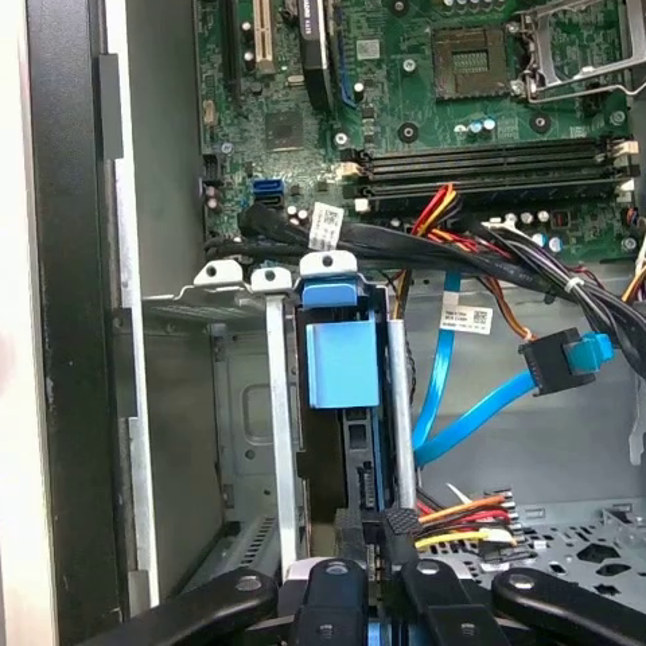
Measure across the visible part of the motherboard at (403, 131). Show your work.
Actual span ~ 24.3 cm
Endpoints: (202, 131), (629, 131)
Apparent span = 629 - 202 = 427 px
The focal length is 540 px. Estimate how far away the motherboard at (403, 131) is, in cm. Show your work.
Depth = focal length * actual span / apparent span = 540 * 24.3 / 427 = 30.7 cm
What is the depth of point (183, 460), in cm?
24.9
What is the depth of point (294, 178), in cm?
30.6
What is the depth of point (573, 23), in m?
0.300
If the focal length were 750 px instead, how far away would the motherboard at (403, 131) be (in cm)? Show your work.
Depth = focal length * actual span / apparent span = 750 * 24.3 / 427 = 42.7 cm
